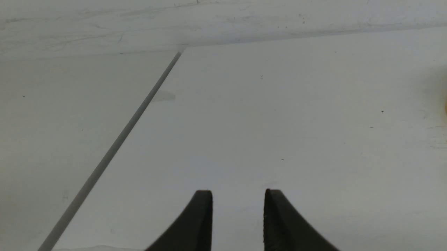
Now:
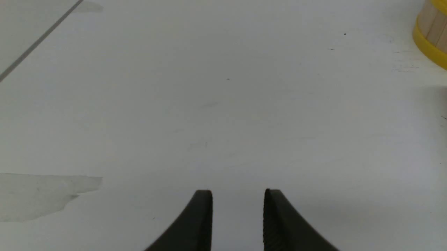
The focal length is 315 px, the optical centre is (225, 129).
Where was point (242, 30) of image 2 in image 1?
[290, 111]
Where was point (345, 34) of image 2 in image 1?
[382, 111]
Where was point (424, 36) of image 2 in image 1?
out of view
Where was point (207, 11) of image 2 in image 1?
[259, 94]
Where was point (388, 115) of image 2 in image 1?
[425, 192]
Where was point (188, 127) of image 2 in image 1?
[254, 205]
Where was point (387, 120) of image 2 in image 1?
[424, 196]
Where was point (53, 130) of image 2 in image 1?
[150, 209]
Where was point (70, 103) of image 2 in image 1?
[160, 185]
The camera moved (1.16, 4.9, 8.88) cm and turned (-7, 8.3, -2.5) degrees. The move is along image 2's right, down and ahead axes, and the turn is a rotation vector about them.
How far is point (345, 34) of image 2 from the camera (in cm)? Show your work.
In image 1: (382, 111)
Lens distortion: small
Corrected for the turn = (382, 111) rotated by (7, -8.3, 2.5) degrees = (331, 80)
Disparity in y = 80 - 34 = 46 px
Pixels from centre = 80 - 129 = -49 px
Depth = (focal length * move down - pixels from centre * move ahead) / disparity = (315 * 4.9 - (-49) * 8.88) / 46 = (1543.5 - (-435.12)) / 46 = 1978.62 / 46 = 43.0 cm
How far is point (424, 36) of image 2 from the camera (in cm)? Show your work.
In image 1: out of view, so can't triangulate
Estimated depth: about 39.0 cm
